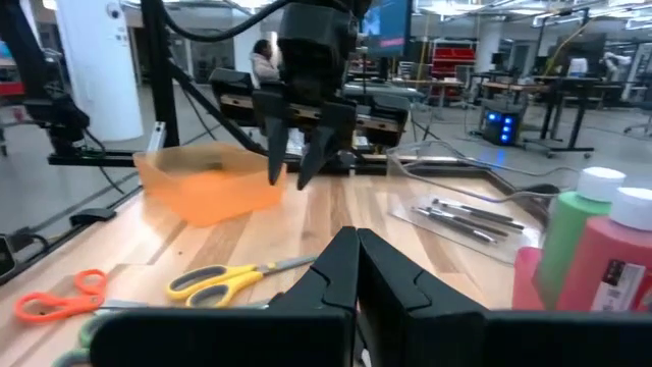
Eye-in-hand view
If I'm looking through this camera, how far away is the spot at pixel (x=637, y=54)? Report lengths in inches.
Around 162.4 in.
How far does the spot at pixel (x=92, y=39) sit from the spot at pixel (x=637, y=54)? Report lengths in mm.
6210 mm
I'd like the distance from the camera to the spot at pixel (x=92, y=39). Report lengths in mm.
It's roughly 3153 mm from the lens.
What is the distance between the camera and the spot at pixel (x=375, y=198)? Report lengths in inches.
24.8 in from the camera.
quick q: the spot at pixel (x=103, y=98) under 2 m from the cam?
Nope.
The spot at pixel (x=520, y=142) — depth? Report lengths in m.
Looks like 4.217 m.
